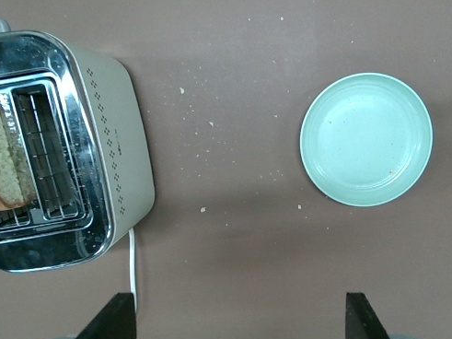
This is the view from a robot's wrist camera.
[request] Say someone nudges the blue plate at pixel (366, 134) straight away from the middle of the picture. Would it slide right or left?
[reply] right
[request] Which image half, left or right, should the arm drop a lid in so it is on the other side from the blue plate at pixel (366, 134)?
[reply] left
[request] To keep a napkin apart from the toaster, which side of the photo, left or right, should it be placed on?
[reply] right
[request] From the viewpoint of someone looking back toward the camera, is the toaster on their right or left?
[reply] right
